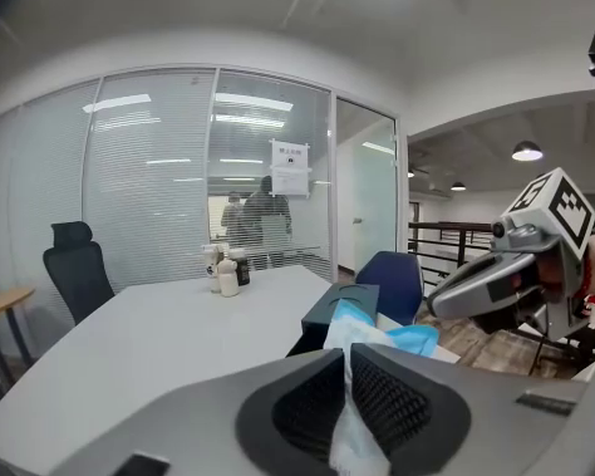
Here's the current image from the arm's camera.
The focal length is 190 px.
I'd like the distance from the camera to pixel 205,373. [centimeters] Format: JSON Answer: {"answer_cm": 31.4}
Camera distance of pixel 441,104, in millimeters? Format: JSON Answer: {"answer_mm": 1576}
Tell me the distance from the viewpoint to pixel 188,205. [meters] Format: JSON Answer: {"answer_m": 1.417}
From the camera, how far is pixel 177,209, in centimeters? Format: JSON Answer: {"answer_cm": 139.2}
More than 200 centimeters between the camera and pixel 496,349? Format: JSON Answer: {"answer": false}
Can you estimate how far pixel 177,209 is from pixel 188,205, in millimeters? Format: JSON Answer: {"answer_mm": 91}
